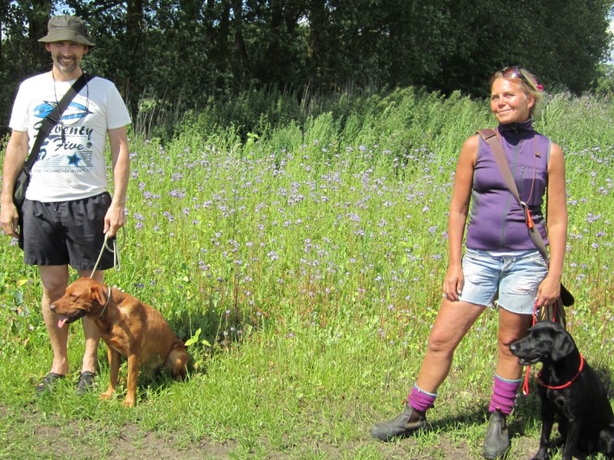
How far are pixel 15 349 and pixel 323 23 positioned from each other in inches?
573

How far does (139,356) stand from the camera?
4.16 metres

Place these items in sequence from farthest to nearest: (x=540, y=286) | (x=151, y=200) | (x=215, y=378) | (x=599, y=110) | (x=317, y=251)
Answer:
(x=599, y=110) → (x=151, y=200) → (x=317, y=251) → (x=215, y=378) → (x=540, y=286)

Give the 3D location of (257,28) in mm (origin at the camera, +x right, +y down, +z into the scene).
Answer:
(-1180, -4826, 15663)

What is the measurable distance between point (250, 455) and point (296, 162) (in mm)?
5011

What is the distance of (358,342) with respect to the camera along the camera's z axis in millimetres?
4847

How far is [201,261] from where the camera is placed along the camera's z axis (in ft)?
18.1

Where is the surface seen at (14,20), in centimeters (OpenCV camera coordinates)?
(-532, -382, 1178)

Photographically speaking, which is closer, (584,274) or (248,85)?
(584,274)

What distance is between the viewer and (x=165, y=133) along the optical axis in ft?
35.6

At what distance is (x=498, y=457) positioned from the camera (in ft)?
12.2

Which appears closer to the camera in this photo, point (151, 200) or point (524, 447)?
point (524, 447)

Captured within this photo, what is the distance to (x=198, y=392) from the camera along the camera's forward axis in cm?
422

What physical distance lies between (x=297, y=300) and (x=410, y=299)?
91 cm

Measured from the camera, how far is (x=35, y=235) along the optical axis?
3992 mm

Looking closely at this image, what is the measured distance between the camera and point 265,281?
549 centimetres

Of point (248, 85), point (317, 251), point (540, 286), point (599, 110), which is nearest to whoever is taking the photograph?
point (540, 286)

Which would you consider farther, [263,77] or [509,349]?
[263,77]

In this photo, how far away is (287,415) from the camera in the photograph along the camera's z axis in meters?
4.06

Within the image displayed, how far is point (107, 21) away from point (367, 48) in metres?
8.62

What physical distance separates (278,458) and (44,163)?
2.21m

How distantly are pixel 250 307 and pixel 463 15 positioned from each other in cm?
1975

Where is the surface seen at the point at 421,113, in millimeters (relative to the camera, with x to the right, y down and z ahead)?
(2111, -2149, 12203)
